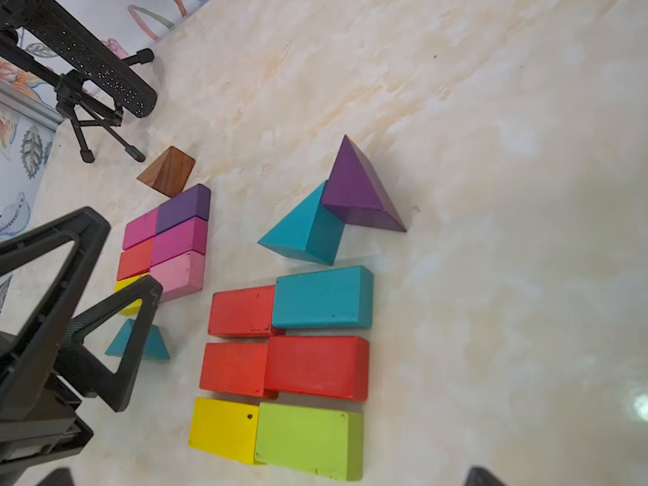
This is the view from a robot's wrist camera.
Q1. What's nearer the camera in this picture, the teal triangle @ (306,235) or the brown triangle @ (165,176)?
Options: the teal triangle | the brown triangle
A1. the teal triangle

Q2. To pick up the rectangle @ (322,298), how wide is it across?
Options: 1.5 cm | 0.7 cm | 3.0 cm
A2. 3.0 cm

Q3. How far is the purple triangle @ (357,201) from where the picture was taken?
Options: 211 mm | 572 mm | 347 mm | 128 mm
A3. 211 mm

